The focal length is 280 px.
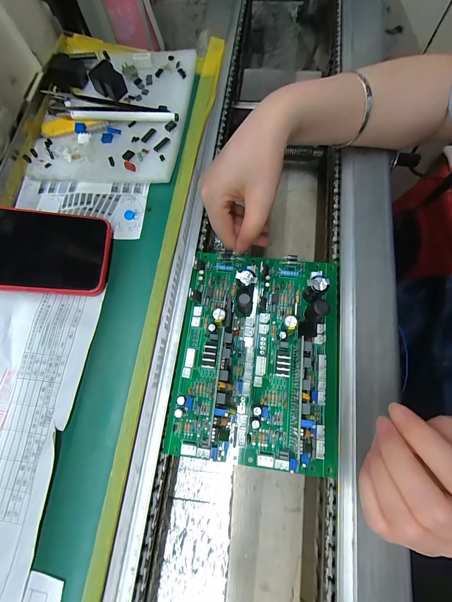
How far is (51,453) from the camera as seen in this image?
21.1 cm

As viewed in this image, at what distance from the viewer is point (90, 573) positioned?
0.186 meters

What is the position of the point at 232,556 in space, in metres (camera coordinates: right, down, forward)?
(0.006, 0.254, 0.280)

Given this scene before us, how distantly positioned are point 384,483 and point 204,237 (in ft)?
0.775

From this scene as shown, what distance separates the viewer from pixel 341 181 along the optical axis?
0.296 metres

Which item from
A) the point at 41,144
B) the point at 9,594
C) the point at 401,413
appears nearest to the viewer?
the point at 401,413

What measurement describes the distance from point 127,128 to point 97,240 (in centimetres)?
13.8

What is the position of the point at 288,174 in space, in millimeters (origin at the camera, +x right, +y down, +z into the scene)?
(93, -190, 421)

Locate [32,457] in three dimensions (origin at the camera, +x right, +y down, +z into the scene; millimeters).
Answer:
(-151, 123, 220)

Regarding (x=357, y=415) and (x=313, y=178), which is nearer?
(x=357, y=415)

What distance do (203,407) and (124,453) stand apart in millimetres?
67

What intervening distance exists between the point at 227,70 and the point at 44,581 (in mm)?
521

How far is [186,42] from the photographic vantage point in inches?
22.16

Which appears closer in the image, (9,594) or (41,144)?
(9,594)

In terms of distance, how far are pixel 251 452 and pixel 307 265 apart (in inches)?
6.67

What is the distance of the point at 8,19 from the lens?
14.06 inches

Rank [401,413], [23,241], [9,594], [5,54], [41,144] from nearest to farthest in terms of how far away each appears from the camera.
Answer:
[401,413]
[9,594]
[23,241]
[41,144]
[5,54]

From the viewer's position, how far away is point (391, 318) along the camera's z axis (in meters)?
0.235

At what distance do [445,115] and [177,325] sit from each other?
1.039ft

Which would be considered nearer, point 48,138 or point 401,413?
point 401,413

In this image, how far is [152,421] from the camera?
0.736ft

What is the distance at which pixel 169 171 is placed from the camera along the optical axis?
0.924 feet

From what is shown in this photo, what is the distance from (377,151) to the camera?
286 millimetres
